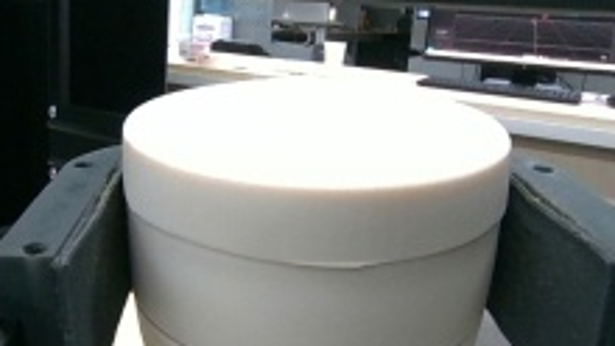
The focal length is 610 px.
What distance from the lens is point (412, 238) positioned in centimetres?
6.9

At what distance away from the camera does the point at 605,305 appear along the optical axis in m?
0.072

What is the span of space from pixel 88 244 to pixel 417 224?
39 mm

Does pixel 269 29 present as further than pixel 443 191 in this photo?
Yes

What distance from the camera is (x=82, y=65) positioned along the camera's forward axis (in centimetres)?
140.3

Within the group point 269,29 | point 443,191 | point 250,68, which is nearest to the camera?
point 443,191

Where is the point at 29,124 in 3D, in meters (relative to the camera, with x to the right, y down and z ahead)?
(-0.701, -0.123, 1.468)

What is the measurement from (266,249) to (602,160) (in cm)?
144.0

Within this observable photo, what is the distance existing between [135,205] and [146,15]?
1380 mm

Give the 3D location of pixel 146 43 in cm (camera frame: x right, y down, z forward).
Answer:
(-37.5, -30.2, 137.6)

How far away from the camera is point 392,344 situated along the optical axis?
72 mm

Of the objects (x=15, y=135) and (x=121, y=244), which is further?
(x=15, y=135)

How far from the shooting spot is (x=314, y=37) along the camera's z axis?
477.8cm

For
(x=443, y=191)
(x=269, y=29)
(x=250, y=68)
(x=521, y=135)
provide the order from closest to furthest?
(x=443, y=191)
(x=521, y=135)
(x=250, y=68)
(x=269, y=29)

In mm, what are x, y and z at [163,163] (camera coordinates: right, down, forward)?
(-17, -1, 69)

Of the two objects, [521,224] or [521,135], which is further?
[521,135]

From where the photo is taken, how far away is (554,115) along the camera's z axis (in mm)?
1368

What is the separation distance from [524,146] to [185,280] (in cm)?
143.9

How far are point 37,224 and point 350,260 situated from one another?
0.126ft

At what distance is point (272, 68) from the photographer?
1889 millimetres

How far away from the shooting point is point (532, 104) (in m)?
1.473

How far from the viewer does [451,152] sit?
0.076 m
